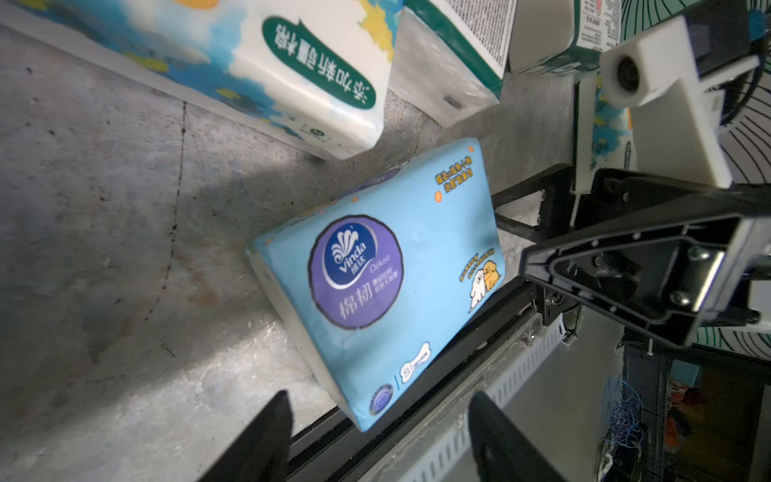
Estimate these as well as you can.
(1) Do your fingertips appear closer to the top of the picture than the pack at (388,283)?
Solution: no
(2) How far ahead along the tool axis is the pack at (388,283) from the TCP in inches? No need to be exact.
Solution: 2in
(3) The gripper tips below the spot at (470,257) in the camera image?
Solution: yes
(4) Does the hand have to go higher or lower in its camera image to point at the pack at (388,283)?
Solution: up
